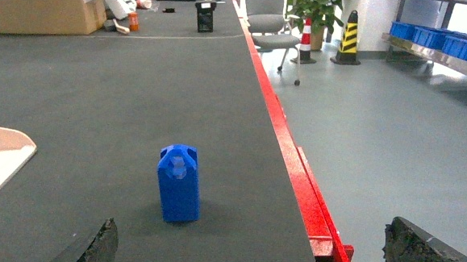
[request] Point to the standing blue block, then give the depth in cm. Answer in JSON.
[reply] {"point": [179, 184], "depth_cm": 37.9}
